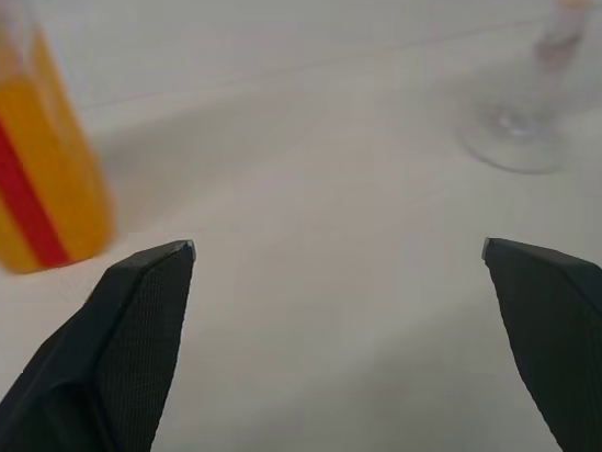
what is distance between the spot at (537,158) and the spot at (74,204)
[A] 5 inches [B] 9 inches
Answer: B
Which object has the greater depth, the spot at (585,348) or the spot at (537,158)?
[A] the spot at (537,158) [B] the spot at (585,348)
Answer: A
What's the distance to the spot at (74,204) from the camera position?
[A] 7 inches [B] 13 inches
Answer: A
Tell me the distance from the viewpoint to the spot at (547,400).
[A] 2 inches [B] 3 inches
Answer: B
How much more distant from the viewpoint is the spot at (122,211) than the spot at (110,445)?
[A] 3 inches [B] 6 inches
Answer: B
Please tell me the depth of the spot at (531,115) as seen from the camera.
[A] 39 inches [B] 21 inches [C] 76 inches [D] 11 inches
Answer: D
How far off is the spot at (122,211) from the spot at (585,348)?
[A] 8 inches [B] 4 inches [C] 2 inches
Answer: A
